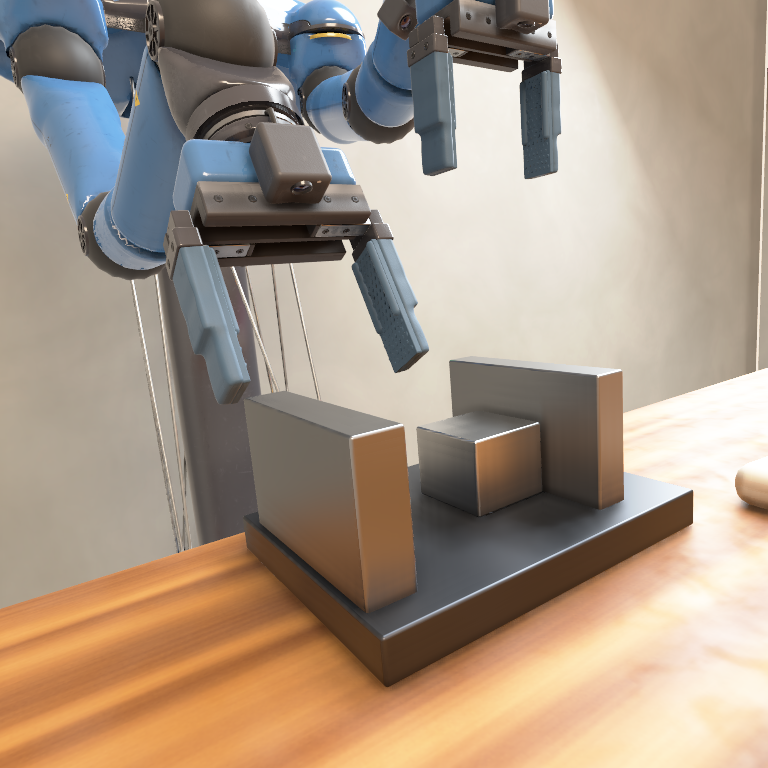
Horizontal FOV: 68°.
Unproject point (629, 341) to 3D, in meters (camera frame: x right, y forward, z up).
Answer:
(1.075, 2.478, 0.186)

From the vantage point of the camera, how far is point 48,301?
128.3cm

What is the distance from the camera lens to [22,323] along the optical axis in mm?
1261

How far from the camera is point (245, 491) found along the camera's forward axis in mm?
1156

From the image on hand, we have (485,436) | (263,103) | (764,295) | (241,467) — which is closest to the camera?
(263,103)

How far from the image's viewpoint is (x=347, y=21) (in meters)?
0.949

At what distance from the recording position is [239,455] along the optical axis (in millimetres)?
1141

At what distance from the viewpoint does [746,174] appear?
286.7 cm

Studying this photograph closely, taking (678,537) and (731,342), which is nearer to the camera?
(678,537)

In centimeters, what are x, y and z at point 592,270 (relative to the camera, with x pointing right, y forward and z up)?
(84.5, 229.5, 46.0)

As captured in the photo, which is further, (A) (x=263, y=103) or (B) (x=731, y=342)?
(B) (x=731, y=342)

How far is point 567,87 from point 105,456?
201.0 cm

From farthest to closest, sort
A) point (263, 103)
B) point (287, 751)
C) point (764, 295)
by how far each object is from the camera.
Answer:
point (764, 295)
point (263, 103)
point (287, 751)

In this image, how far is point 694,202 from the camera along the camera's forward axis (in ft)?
8.664

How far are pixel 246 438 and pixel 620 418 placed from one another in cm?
90.5

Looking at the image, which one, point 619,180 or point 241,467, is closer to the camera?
point 241,467

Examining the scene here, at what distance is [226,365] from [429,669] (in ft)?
0.547

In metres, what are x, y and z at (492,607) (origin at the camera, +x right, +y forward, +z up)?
(0.053, 0.278, -0.110)

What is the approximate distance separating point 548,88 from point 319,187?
0.248 meters

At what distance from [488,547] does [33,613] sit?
271 millimetres

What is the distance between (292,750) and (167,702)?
2.71 inches

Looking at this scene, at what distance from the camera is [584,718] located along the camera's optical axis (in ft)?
0.730

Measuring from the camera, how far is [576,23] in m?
2.103
